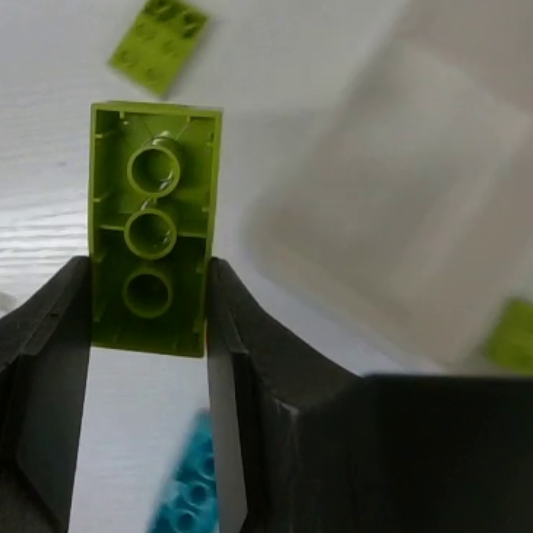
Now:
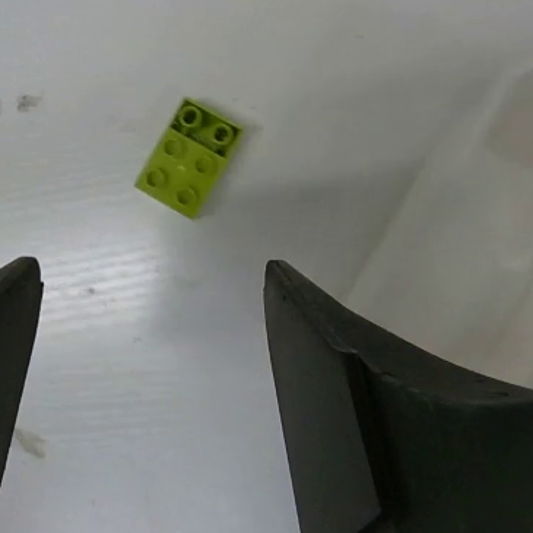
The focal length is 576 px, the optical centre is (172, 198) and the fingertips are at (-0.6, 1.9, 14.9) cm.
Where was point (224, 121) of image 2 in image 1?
[191, 9]
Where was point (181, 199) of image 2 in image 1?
[149, 76]
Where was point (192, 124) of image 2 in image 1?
[162, 10]
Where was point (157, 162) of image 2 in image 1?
[129, 43]
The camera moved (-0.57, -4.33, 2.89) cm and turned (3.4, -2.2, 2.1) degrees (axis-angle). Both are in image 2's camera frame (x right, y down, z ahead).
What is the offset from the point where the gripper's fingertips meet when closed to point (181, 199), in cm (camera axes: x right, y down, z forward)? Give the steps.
Match in image 1: (149, 76)
Lens distortion: small
Corrected for the turn = (149, 76) rotated by (-3.4, 2.2, -2.1) degrees = (167, 112)
Shift in y = 112 − 199 = -87 px
Pixels from centre = 112 − 198 = -86 px
Depth = (focal length × move down − pixels from centre × move ahead) / shift = (576 × (-4.33) − (-86) × 2.89) / (-87) = (-2494.08 − (-248.54)) / (-87) = -2245.54 / (-87) = 25.8 cm
Right of the camera = (x − centre x) × depth / focal length = (181 − 172) × 25.8 / 576 = 0.4 cm
Down from the camera = (y − centre y) × depth / focal length = (199 − 198) × 25.8 / 576 = 0.0 cm
From the fingertips = (right, down, depth) − fingertips = (0.4, 0.0, 25.8) − (-0.6, 1.9, 14.9) = (1.0, -1.9, 10.9) cm
Between the fingers? no
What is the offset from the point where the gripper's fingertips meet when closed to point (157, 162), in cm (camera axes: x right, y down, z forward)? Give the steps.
Match in image 1: (129, 43)
Lens distortion: small
Corrected for the turn = (129, 43) rotated by (-3.4, 2.2, -2.1) degrees = (147, 81)
Shift in y = 81 − 162 = -81 px
Pixels from centre = 81 − 198 = -117 px
Depth = (focal length × move down − pixels from centre × move ahead) / shift = (576 × (-4.33) − (-117) × 2.89) / (-81) = (-2494.08 − (-338.13)) / (-81) = -2155.95 / (-81) = 26.6 cm
Right of the camera = (x − centre x) × depth / focal length = (157 − 172) × 26.6 / 576 = -0.7 cm
Down from the camera = (y − centre y) × depth / focal length = (162 − 198) × 26.6 / 576 = -1.7 cm
From the fingertips = (right, down, depth) − fingertips = (-0.7, -1.7, 26.6) − (-0.6, 1.9, 14.9) = (-0.1, -3.6, 11.7) cm
Between the fingers? no
